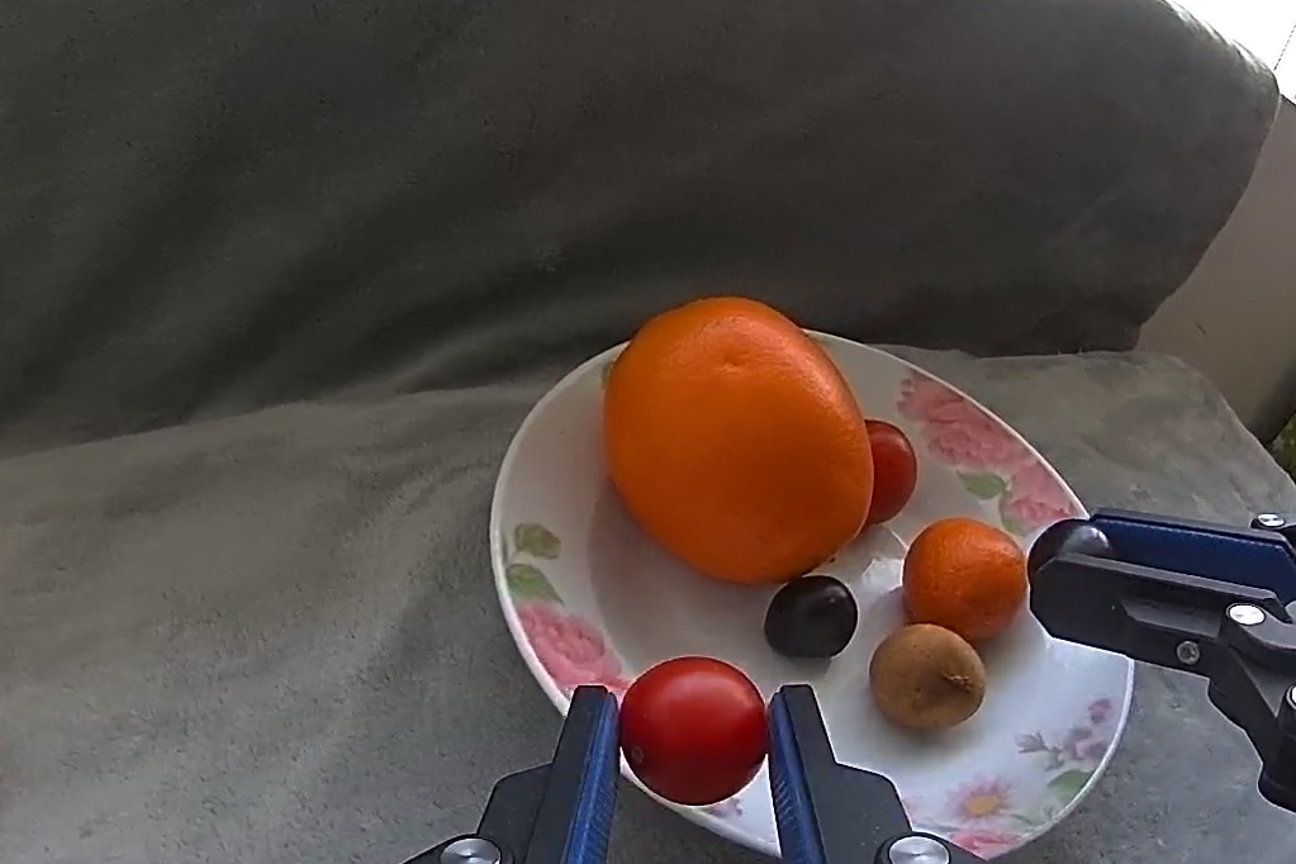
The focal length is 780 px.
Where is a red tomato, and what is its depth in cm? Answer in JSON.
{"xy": [694, 729], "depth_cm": 11.8}
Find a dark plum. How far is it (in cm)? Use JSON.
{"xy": [812, 618], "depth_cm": 19.5}
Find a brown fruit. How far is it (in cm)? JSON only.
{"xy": [929, 675], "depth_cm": 18.2}
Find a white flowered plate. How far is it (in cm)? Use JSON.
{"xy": [571, 650], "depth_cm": 16.7}
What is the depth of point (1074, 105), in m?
0.28
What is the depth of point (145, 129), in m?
0.17
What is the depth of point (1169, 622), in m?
0.13
